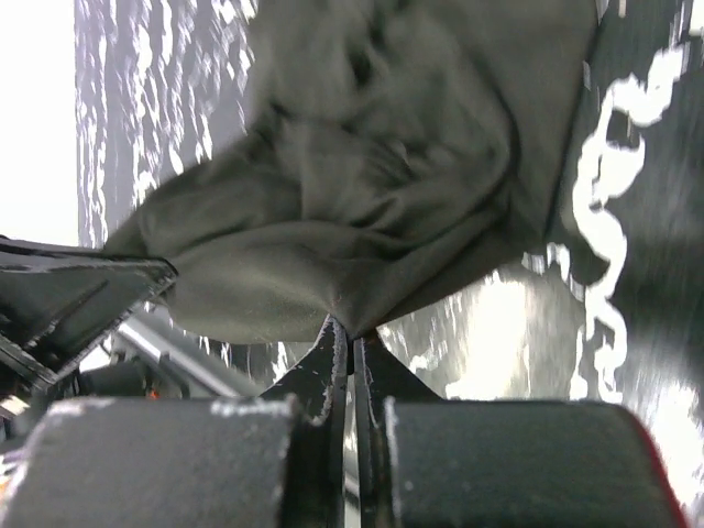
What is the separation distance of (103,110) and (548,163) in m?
0.569

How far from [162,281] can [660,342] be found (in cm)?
24.3

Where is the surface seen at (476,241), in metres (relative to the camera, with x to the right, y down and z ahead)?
(0.057, -0.013, 0.205)

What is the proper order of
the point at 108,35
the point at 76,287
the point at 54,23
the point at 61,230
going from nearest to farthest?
the point at 76,287
the point at 108,35
the point at 54,23
the point at 61,230

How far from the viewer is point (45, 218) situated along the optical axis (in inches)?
25.60

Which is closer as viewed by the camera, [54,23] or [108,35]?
[108,35]

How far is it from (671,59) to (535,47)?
54 mm

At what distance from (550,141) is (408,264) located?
3.43 inches

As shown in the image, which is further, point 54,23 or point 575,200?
point 54,23

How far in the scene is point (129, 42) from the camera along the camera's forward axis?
1.588 feet

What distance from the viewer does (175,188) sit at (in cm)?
25.5

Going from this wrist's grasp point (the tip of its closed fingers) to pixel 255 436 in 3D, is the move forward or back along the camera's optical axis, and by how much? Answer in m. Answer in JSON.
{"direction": "back", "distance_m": 0.116}

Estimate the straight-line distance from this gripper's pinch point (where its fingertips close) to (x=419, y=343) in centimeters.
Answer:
11.4

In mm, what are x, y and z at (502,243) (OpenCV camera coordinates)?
(70, -12, 207)

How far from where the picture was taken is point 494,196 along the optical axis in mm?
205

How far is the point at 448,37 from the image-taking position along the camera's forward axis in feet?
0.717

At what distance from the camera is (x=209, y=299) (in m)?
0.224

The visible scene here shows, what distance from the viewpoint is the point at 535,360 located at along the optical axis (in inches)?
8.22

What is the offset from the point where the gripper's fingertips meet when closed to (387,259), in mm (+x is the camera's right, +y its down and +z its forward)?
(16, -24, 45)

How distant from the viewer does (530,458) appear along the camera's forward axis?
0.031 metres

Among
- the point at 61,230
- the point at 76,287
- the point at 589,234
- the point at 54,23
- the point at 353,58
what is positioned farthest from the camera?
the point at 61,230

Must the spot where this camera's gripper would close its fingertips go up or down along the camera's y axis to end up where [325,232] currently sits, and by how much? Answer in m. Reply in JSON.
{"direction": "up", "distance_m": 0.036}

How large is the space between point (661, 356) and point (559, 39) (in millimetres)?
142

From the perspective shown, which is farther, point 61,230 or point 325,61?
point 61,230

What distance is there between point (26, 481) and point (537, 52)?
225mm

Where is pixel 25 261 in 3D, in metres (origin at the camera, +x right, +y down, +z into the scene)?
(-0.159, -0.004, 0.205)

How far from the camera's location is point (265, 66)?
0.968ft
